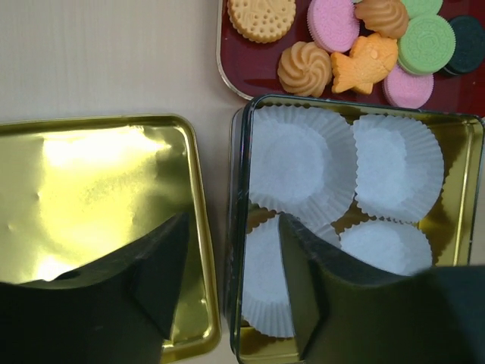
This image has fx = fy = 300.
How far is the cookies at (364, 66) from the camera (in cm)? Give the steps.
Actual size ≈ 4.0 cm
Opposite edges: (364, 36), (364, 93)
Apparent size = 93 − 36 = 57 px
Distance = focal length × actual size / apparent size = 300 × 4.0 / 57 = 21.1 cm
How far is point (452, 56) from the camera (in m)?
0.235
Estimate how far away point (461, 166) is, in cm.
22.5
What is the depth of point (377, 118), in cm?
22.3
